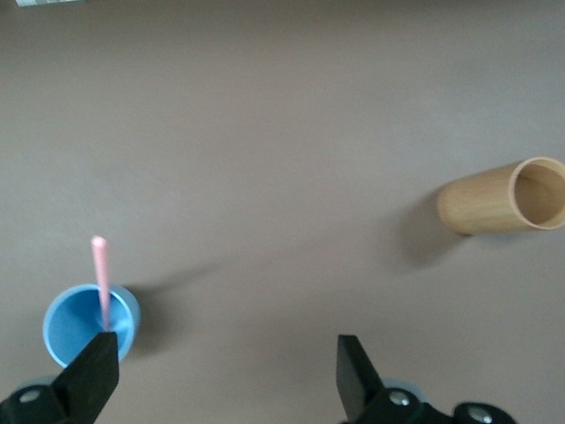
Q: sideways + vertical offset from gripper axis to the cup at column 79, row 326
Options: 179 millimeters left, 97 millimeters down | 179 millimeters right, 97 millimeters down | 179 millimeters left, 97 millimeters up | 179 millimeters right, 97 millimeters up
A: 179 millimeters left, 97 millimeters down
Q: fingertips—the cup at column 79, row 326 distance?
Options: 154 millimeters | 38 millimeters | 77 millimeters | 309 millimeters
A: 309 millimeters
